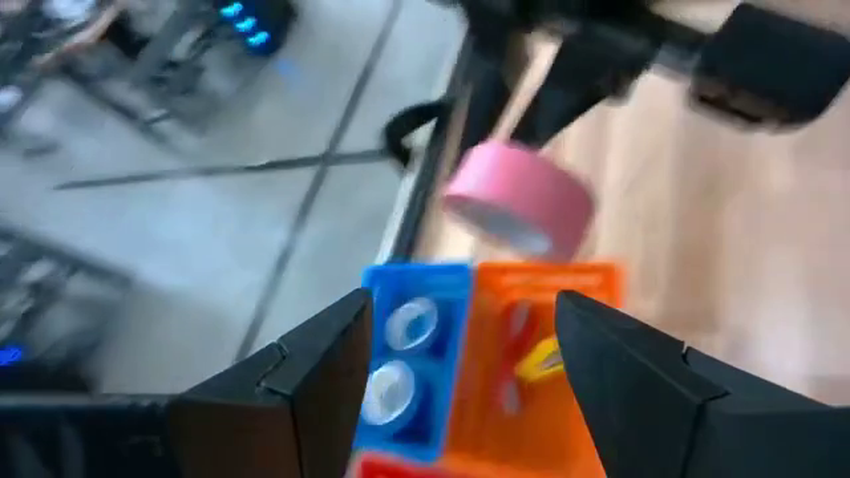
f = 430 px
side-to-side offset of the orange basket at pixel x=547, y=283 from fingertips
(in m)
right 0.084 m
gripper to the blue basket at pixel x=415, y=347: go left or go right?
left
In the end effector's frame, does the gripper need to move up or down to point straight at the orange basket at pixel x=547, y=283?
down
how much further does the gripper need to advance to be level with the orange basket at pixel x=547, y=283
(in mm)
213 mm
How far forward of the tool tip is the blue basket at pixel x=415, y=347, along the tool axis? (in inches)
8.6 in
